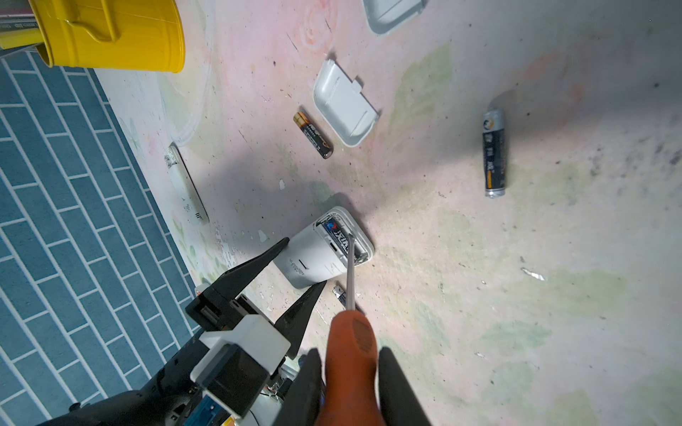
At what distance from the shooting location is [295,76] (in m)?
0.202

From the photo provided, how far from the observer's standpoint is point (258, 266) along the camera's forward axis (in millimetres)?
229

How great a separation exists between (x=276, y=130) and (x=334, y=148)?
0.076 metres

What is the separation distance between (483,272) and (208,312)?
22.1cm

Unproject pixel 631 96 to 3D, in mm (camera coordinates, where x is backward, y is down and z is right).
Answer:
(-98, -49, 116)

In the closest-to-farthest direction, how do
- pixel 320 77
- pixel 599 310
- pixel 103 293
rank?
pixel 599 310 < pixel 320 77 < pixel 103 293

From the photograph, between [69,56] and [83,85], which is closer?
[69,56]

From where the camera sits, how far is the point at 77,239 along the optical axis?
1.875ft

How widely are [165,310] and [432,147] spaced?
83.6 cm

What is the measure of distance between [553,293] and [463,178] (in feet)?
0.265

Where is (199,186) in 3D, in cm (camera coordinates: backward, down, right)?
(-41.0, -5.9, -25.1)

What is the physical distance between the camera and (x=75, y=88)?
0.584 meters

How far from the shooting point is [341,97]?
0.585ft

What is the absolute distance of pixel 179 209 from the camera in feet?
1.735

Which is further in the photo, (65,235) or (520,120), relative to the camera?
(65,235)

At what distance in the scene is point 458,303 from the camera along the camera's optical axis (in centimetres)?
18.2

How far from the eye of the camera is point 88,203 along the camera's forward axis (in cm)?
58.7
